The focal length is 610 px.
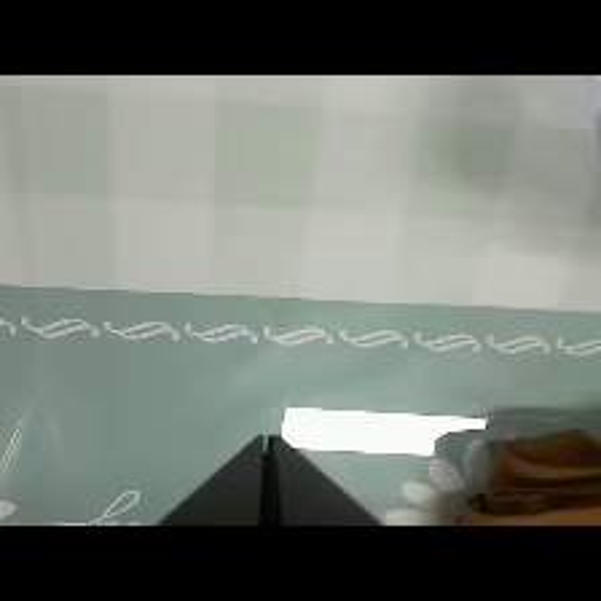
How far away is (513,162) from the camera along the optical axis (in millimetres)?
266

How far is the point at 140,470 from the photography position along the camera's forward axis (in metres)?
0.328

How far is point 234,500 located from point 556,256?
220 mm

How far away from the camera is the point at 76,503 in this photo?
0.333 meters

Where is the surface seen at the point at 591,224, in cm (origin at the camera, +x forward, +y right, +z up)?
(28.3, 15.2, 5.0)

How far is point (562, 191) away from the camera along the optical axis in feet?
0.900

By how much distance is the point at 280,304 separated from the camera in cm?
29.0

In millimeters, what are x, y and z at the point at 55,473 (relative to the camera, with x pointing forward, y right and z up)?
(323, -108, -73)

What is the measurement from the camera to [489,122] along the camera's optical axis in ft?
0.843

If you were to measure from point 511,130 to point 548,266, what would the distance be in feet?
0.231

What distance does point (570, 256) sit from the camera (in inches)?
11.43

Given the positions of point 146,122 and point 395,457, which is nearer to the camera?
point 146,122

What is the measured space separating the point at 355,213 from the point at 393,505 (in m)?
0.176

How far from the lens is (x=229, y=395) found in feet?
1.022

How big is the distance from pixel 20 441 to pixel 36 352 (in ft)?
0.174

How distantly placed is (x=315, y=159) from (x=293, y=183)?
0.013 m

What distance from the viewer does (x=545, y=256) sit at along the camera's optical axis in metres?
0.289

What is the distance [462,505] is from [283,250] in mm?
182

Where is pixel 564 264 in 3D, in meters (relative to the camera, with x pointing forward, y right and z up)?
(0.292, 0.144, 0.033)

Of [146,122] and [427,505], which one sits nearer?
[146,122]
